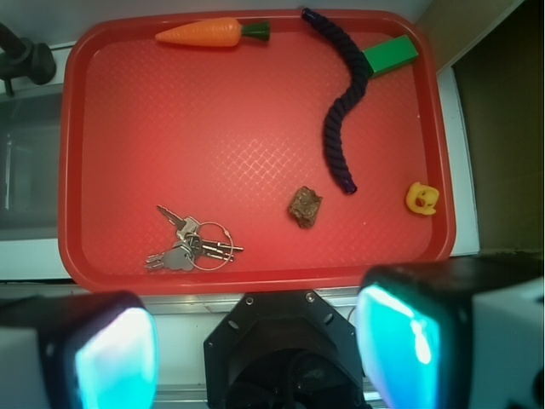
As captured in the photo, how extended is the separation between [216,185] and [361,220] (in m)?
0.156

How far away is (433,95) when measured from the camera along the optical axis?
0.293 metres

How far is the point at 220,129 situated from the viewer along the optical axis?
0.298 meters

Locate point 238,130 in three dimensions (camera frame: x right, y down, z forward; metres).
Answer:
(-0.021, -0.083, 0.298)

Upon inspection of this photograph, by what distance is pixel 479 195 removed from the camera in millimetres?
300

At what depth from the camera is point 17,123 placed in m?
0.302

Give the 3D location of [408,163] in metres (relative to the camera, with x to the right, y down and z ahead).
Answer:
(0.163, -0.049, 0.300)

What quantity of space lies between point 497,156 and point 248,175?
26.1 centimetres

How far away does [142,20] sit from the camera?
0.293 metres

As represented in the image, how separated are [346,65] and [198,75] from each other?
0.165 meters

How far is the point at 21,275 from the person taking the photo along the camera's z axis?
290 millimetres

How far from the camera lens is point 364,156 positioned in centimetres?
29.9

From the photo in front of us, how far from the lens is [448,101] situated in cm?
31.6

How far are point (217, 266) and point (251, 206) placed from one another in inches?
2.74

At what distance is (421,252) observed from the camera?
0.292m

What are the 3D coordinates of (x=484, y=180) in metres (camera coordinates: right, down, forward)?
(0.248, -0.031, 0.293)

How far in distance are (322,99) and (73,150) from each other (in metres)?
0.271

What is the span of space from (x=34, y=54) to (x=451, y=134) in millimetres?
476
